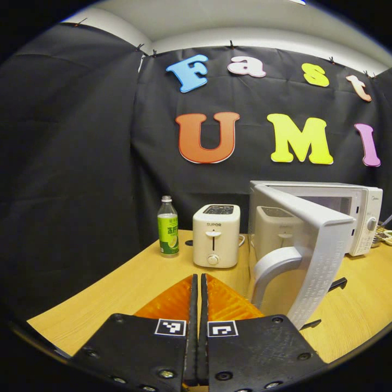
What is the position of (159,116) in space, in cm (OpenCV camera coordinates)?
(-18.7, -44.9, 76.5)

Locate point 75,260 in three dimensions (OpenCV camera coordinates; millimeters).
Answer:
(-503, 294, 546)

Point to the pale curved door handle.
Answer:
[271,267]

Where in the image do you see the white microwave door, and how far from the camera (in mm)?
(315,248), 81 mm

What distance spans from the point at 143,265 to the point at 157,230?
0.424 metres

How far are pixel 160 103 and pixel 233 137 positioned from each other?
42.2 centimetres

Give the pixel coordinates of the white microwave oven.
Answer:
[364, 215]

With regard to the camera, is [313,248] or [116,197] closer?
[313,248]

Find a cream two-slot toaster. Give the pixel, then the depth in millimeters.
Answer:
(216, 235), 384 millimeters

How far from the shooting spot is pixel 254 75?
70.0cm

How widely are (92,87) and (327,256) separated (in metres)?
0.944

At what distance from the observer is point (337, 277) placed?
0.894ft

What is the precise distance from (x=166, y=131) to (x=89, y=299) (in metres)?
0.790

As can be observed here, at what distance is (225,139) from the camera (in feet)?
2.438

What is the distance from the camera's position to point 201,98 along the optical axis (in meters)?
0.756

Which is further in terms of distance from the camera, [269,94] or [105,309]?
[269,94]

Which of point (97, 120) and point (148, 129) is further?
point (148, 129)

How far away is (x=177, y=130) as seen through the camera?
777 millimetres

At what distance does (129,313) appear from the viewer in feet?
0.727

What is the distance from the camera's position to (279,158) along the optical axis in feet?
2.302

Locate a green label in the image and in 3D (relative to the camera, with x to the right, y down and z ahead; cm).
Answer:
(167,229), at (-7.6, 10.0, 45.4)

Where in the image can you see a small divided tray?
(391, 237)

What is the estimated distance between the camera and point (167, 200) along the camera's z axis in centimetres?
47.0
